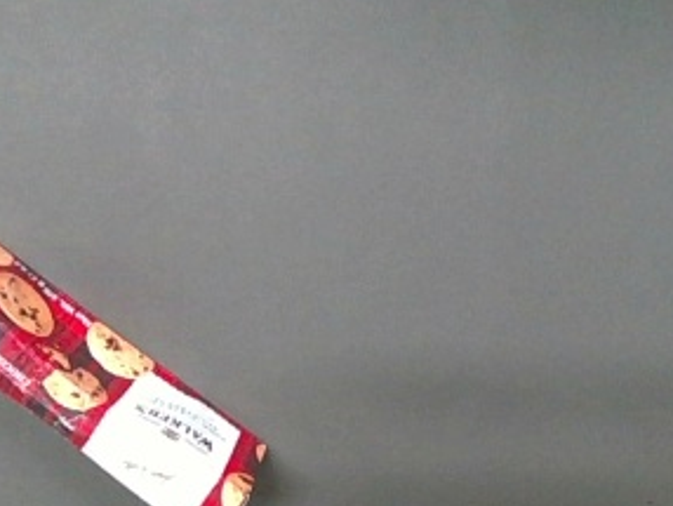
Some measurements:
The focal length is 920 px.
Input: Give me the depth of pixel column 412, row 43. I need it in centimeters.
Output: 54 centimeters.
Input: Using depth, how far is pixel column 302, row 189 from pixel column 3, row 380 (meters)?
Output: 0.20 meters.
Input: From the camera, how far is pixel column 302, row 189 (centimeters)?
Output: 54 centimeters.
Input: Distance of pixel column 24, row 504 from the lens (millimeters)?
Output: 551 millimeters.
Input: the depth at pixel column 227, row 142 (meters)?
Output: 0.54 meters.
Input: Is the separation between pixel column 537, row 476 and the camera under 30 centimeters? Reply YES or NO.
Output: NO.
